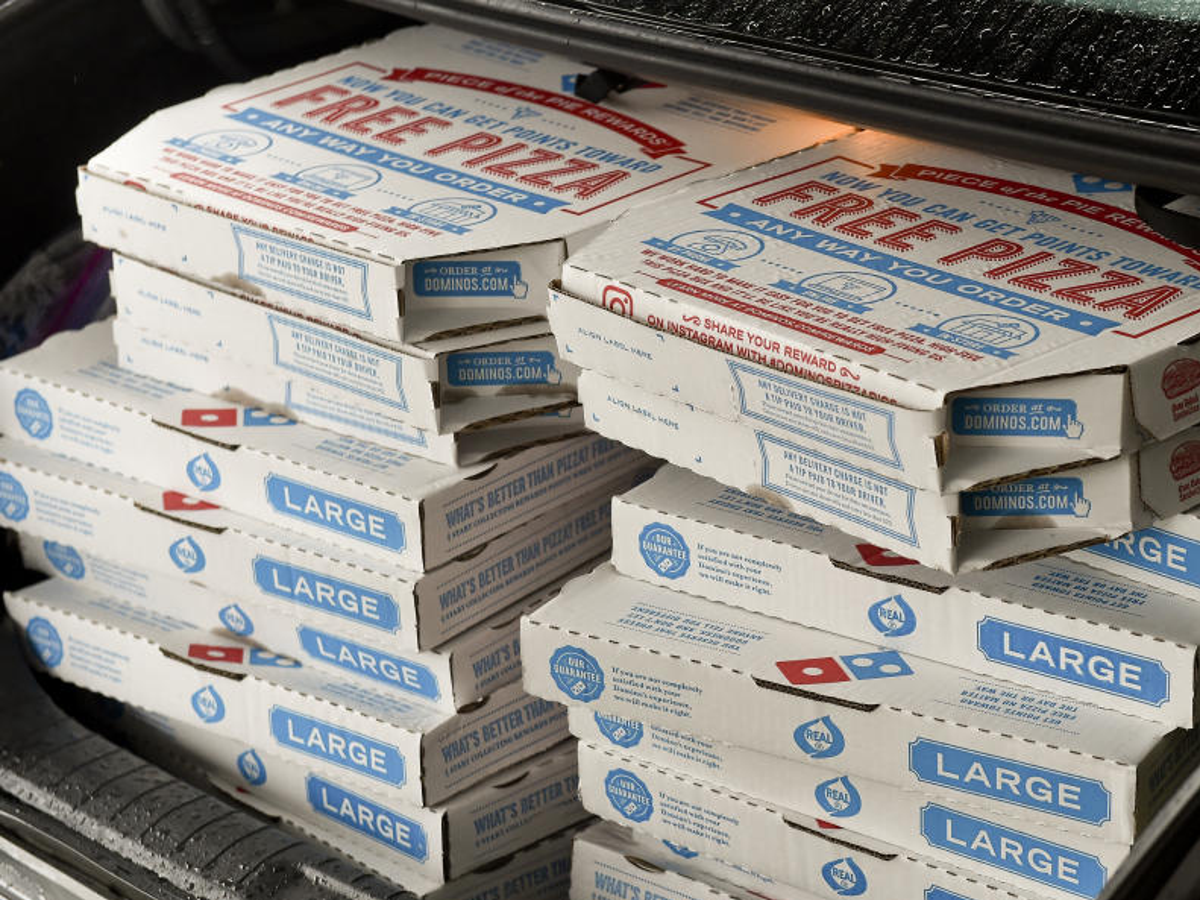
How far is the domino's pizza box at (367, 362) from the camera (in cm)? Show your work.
Edges: (118, 318), (572, 388)
Actual size ≈ 38.6 cm
Size in pixels = √((572 − 118)² + (388 − 318)²) = 459 px
Focal length ≈ 1900 px
Depth = focal length × actual size ÷ size in pixels = 1900 × 38.6 ÷ 459 = 159.8 cm
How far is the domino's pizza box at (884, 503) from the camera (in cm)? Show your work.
Edges: (586, 424), (1147, 514)
Actual size ≈ 38.7 cm
Size in pixels = √((1147 − 586)² + (514 − 424)²) = 568 px
Depth = focal length × actual size ÷ size in pixels = 1900 × 38.7 ÷ 568 = 129.5 cm
